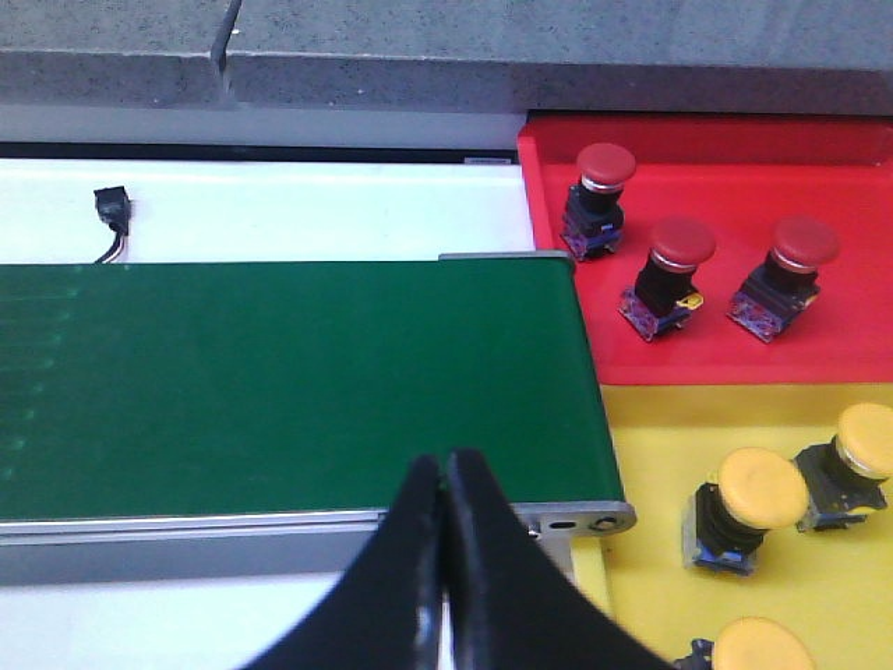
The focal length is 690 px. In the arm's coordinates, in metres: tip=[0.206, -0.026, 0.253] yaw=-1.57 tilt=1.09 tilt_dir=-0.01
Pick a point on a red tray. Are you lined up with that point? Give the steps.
Red tray: pixel (698, 356)
Going straight down, the gripper lands: below the image
Error right in the image ≈ 0.158 m
Error up in the image ≈ 0.218 m
Image right, in the arm's axes = (cos(yaw), sin(yaw)) = (cos(-1.57), sin(-1.57)) = (0.001, -1.000)
Image up, in the arm's axes = (-sin(yaw), cos(yaw)) = (1.000, 0.001)
Move = error right × image right + error up × image up = 0.158 × (0.001, -1.000) + 0.218 × (1.000, 0.001) = (0.218, -0.158) m
New position = tip + move = (0.206, -0.026) + (0.218, -0.158) = (0.424, -0.184) m
Distance to move = √(0.218² + (-0.158)²) = 0.269 m
Lined up (within 0.02 m)? 0.269 ≥ 0.02, so no
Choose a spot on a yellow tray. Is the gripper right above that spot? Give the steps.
Yellow tray: pixel (656, 462)
Going straight down, the gripper lands: below the image
Error right in the image ≈ 0.116 m
Error up in the image ≈ 0.144 m
Image right, in the arm's axes = (cos(yaw), sin(yaw)) = (cos(-1.57), sin(-1.57)) = (0.001, -1.000)
Image up, in the arm's axes = (-sin(yaw), cos(yaw)) = (1.000, 0.001)
Move = error right × image right + error up × image up = 0.116 × (0.001, -1.000) + 0.144 × (1.000, 0.001) = (0.144, -0.116) m
New position = tip + move = (0.206, -0.026) + (0.144, -0.116) = (0.350, -0.142) m
Distance to move = √(0.144² + (-0.116)²) = 0.185 m
Lined up (within 0.02 m)? 0.185 ≥ 0.02, so no
